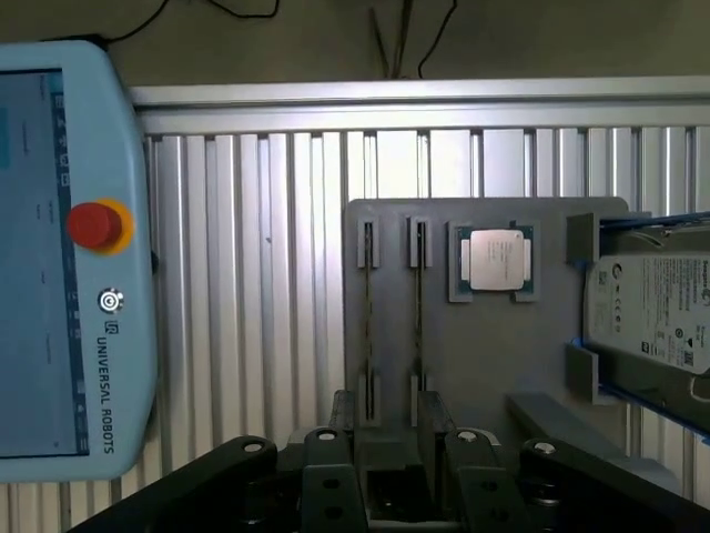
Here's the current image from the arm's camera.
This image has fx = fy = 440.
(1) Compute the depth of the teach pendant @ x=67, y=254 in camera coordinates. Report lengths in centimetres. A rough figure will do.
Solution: 29
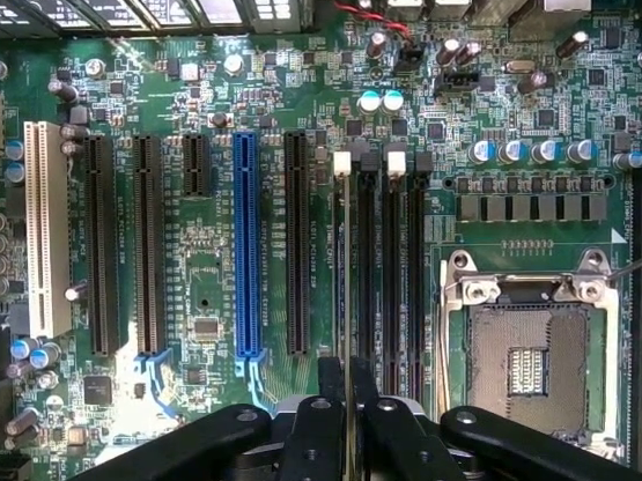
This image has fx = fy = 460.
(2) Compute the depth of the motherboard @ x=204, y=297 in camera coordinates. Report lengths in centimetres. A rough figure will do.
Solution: 19
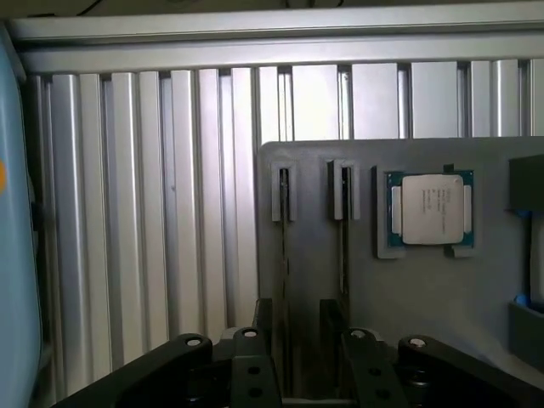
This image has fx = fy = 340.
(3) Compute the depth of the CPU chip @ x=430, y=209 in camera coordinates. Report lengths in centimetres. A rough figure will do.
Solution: 20
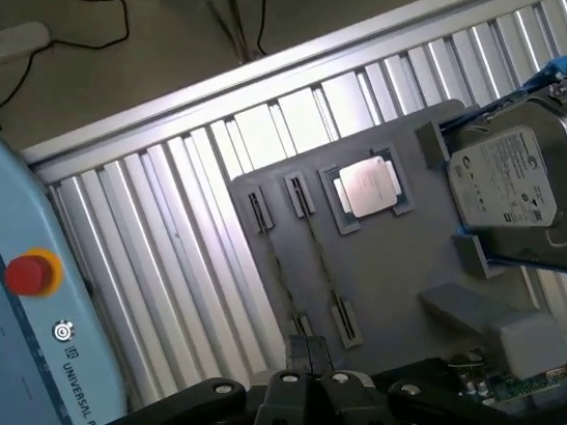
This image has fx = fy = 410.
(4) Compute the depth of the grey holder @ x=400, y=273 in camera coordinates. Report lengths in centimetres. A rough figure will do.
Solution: 34
